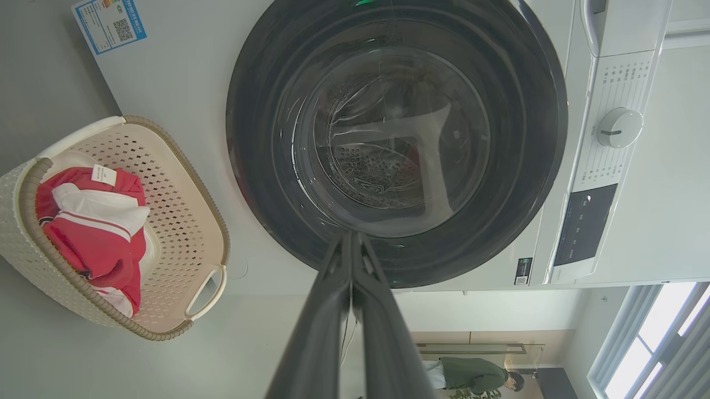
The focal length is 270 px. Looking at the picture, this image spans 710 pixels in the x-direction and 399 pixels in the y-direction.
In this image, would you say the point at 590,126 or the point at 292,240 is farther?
the point at 292,240

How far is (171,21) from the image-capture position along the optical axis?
355 millimetres

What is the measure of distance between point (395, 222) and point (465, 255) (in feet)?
0.411

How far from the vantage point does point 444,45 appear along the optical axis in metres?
0.354

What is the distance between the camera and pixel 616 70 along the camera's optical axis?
11.91 inches

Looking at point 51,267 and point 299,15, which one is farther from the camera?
point 299,15

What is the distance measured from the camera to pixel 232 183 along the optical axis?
0.465 m

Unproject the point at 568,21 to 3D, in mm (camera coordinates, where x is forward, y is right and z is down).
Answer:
(291, 236, -195)

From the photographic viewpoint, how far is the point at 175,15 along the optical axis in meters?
0.351

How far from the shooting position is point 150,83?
396 mm

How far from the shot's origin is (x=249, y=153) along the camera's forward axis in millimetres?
400

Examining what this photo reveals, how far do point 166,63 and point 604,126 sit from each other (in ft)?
1.938

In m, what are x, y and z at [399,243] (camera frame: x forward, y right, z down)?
(0.466, 0.074, 0.081)

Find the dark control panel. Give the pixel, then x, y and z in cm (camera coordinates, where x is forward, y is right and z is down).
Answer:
(583, 224), at (39.3, 33.3, 4.1)

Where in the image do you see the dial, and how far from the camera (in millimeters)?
(612, 127), 320 millimeters

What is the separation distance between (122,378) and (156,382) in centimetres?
7.8

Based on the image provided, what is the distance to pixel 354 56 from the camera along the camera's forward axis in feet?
1.263

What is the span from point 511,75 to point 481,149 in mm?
108

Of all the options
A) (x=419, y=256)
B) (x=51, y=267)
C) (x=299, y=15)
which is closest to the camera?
(x=51, y=267)
